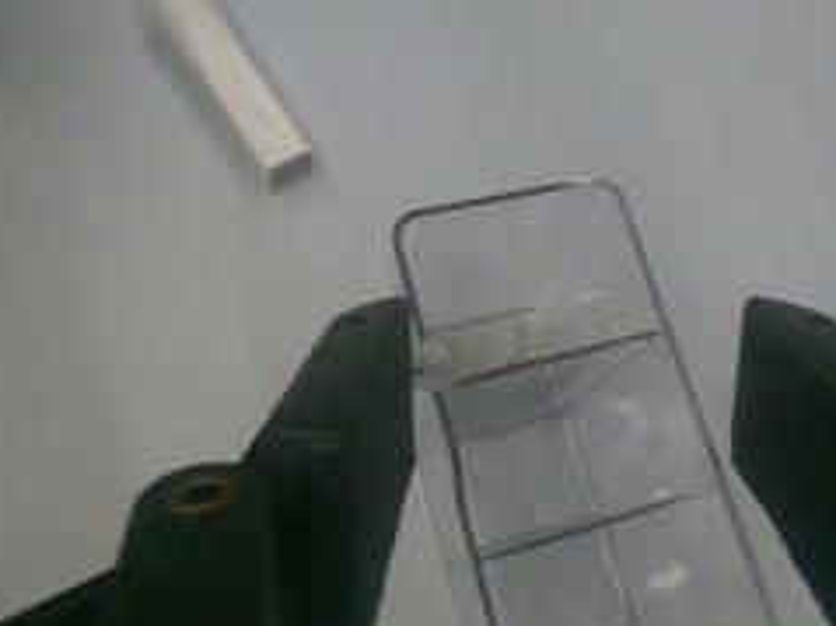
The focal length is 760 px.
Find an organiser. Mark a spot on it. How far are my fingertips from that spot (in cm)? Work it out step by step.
Where the fingertips would meet: at (553, 365), depth ~ 11.2 cm
Organiser: at (603, 578), depth ~ 26.5 cm
Forward = object depth - fingertip depth = 26.5 - 11.2 = 15.3 cm
Right of the fingertips ~ 3.0 cm
Down from the fingertips ~ 8.6 cm
Total distance = sqrt(forward**2 + right**2 + down**2) = sqrt(15.3**2 + 3.0**2 + 8.6**2) = 17.8 cm
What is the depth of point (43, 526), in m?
0.243
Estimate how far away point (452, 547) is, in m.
0.261
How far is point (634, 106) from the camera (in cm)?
33.2
